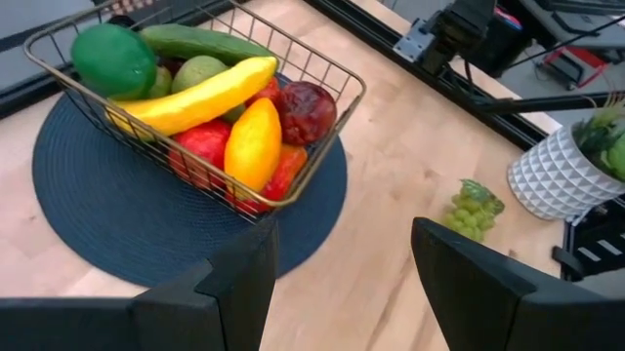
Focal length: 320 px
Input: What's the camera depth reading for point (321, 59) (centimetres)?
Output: 58.7 centimetres
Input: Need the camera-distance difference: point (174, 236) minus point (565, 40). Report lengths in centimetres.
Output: -49.1 centimetres
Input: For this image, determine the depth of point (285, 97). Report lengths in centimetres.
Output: 37.2 centimetres
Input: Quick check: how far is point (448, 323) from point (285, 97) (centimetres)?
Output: 32.6 centimetres
